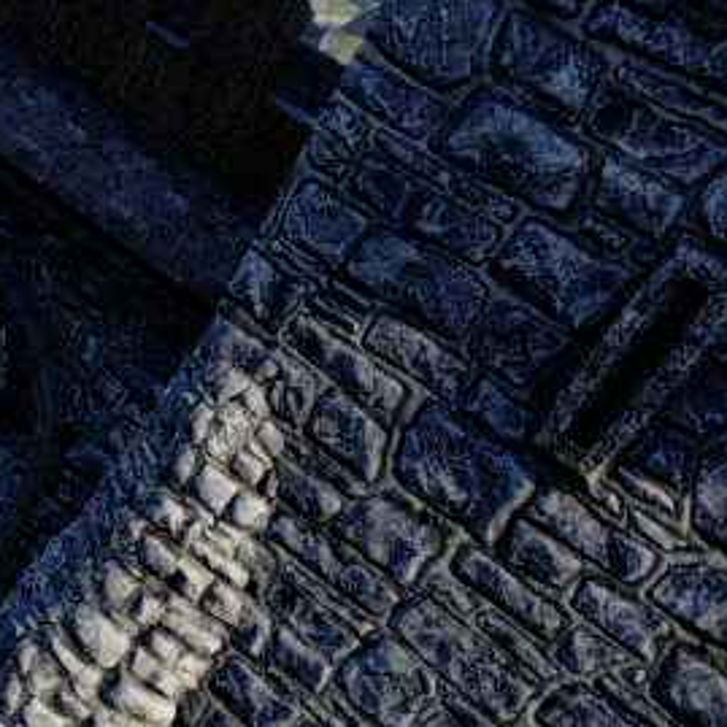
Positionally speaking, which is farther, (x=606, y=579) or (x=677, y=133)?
(x=606, y=579)

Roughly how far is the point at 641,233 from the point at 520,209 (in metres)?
0.87

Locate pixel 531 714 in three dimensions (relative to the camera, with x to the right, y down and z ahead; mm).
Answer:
(1300, 2931, 7607)

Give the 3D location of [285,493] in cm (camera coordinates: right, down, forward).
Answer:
(-79, 122, 806)

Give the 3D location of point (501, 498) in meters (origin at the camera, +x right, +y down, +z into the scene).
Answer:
(1.04, 1.11, 7.44)

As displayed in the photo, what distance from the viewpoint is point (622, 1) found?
652 centimetres

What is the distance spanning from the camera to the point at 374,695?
8.04m

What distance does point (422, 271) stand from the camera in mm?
7390

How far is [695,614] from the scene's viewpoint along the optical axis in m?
7.11

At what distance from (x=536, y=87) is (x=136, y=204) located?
20.2ft

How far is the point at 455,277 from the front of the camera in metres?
7.31

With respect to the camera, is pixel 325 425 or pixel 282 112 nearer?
pixel 325 425

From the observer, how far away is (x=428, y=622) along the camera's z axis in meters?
7.78

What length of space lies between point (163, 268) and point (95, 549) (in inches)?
165

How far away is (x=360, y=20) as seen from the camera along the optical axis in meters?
80.7

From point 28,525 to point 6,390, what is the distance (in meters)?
10.4

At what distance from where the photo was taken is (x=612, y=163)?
686 cm

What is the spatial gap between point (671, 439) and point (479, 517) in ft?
5.15

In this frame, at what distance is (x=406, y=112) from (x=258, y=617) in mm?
4825

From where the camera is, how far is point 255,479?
26.4ft

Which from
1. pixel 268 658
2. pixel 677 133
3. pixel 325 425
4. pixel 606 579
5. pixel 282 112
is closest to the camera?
pixel 677 133

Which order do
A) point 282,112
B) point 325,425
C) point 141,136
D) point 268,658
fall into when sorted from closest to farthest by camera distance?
point 325,425 → point 268,658 → point 282,112 → point 141,136

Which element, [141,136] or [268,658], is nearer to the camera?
[268,658]
